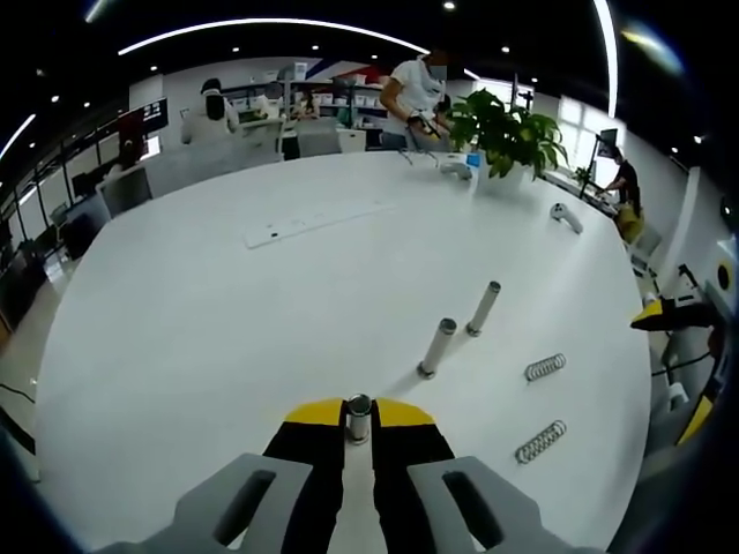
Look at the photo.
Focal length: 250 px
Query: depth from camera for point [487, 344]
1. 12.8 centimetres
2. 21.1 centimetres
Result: 2
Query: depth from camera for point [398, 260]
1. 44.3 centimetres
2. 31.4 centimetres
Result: 2
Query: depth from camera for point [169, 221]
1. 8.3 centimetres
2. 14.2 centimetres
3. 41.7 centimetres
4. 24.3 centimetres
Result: 3
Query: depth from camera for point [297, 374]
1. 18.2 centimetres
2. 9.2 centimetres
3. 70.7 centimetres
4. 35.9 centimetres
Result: 1
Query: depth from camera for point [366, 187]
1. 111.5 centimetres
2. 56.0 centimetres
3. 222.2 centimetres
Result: 2
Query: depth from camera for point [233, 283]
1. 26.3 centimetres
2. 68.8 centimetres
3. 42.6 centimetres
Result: 1
